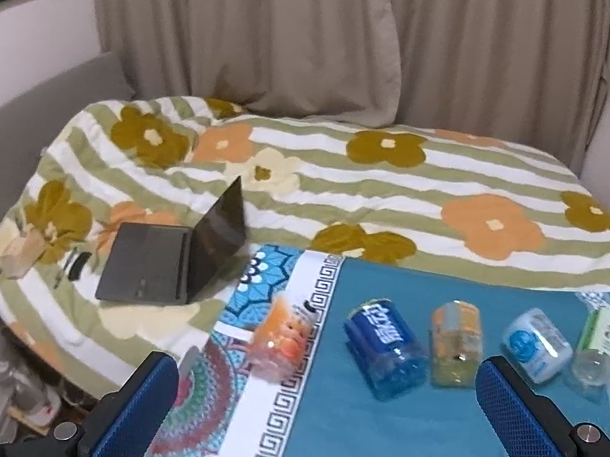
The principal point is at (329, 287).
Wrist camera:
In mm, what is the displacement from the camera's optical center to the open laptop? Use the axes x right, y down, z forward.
(-368, 5, 812)
